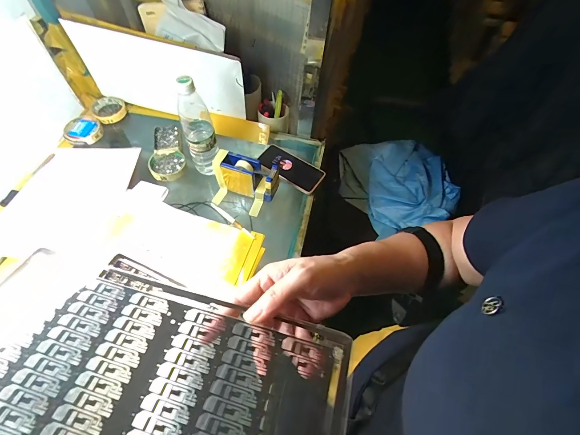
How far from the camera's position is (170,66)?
71.7 cm

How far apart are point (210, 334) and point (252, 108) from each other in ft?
2.142

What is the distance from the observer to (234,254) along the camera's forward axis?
0.576 m

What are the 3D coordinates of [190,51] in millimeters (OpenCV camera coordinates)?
(-217, -361, 633)

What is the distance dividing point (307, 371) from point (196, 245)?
419 mm

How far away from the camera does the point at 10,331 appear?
0.279 meters

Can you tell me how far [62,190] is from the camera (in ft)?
2.110

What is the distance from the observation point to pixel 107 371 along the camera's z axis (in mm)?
265

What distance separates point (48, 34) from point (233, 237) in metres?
0.643

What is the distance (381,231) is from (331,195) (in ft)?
0.689

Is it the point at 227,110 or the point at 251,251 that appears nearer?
the point at 251,251

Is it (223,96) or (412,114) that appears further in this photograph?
(412,114)

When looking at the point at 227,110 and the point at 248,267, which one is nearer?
the point at 248,267

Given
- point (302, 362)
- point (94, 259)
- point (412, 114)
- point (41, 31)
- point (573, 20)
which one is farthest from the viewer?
point (412, 114)

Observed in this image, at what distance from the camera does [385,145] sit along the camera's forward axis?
112.6 centimetres

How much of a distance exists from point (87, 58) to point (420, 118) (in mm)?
1198

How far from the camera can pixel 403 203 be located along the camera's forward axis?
3.200 ft

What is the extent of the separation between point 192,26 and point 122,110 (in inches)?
12.28

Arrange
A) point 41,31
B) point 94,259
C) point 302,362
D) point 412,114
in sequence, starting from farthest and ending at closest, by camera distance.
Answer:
point 412,114 > point 41,31 > point 94,259 > point 302,362

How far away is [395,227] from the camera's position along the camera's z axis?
3.118ft

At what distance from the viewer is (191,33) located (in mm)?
685

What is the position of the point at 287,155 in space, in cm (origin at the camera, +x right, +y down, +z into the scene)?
(-0.7, -15.6, 73.1)

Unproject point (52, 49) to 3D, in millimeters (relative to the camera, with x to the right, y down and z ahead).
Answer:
(-571, -404, 698)
